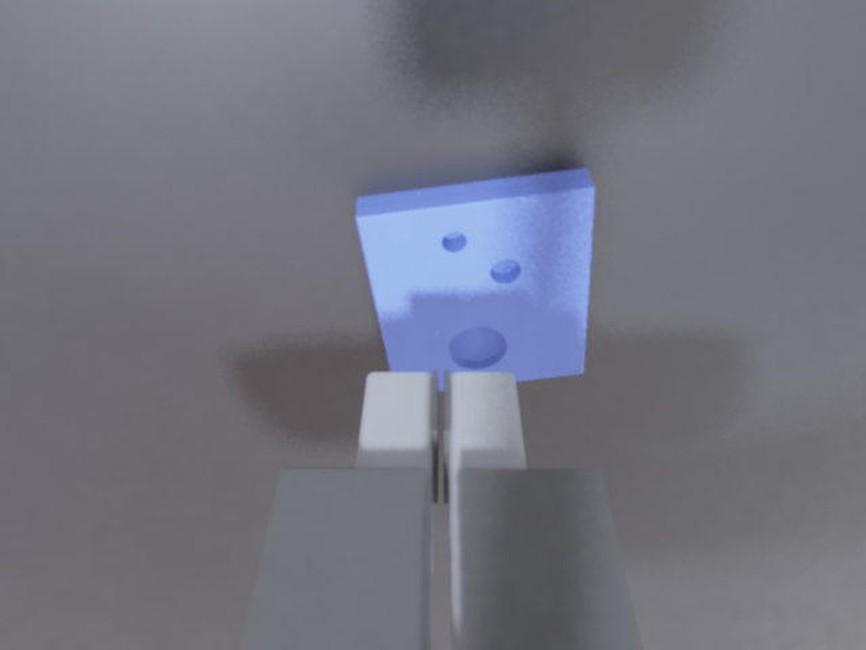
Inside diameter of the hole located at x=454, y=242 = 0.6 centimeters
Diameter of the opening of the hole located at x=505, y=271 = 0.8 centimeters
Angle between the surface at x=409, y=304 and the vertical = 90°
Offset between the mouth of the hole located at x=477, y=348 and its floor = 0.3 centimeters
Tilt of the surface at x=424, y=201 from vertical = 0°
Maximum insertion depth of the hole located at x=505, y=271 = 0.4 centimeters
